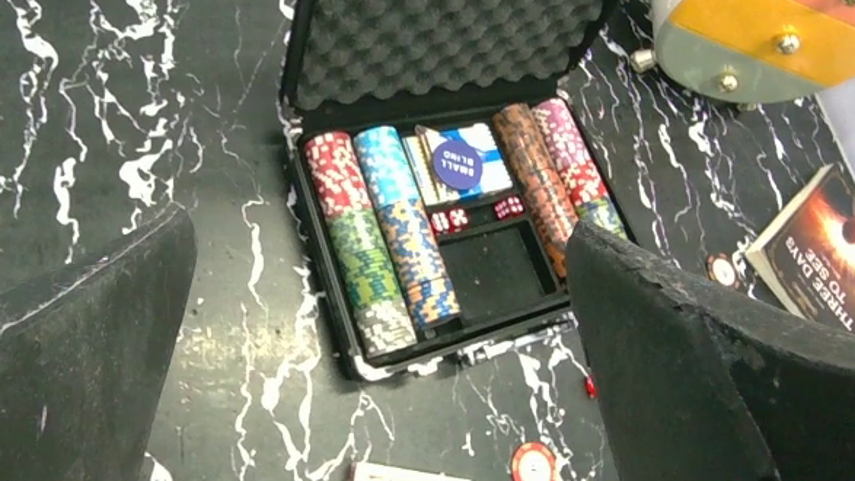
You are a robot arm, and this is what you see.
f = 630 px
Point to a blue disc. -> column 459, row 163
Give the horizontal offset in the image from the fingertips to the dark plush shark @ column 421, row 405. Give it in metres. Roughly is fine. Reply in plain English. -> I can't answer that: there isn't a dark plush shark in the photo.
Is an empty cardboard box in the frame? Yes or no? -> no
